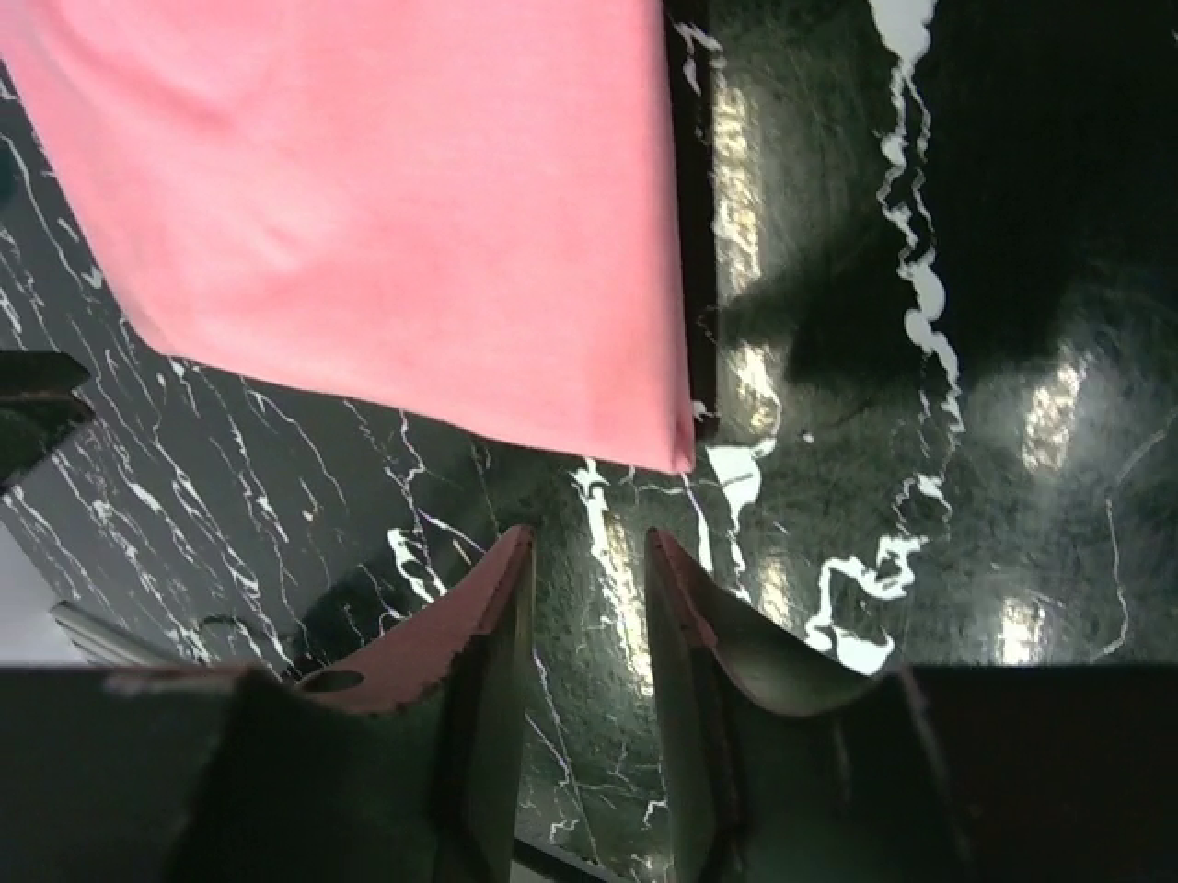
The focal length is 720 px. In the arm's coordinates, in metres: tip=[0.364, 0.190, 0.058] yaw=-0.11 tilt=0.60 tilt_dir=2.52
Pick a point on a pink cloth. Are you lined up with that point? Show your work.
Pink cloth: at (402, 203)
Where the gripper would land, going straight down: (652, 471)
Error right in the picture ≈ -0.069 m
Error up in the picture ≈ 0.053 m
Picture right, in the arm's axes = (cos(yaw), sin(yaw)) = (cos(-0.11), sin(-0.11)) = (0.994, -0.110)
Picture up, in the arm's axes = (-sin(yaw), cos(yaw)) = (0.110, 0.994)
Move = error right × picture right + error up × picture up = -0.069 × (0.994, -0.110) + 0.053 × (0.110, 0.994) = (-0.063, 0.060) m
Target = tip + move = (0.364, 0.190) + (-0.063, 0.060) = (0.301, 0.250) m
Distance to move = √((-0.063)² + 0.060²) = 0.087 m
Lined up (within 0.02 m)? 0.087 ≥ 0.02, so no
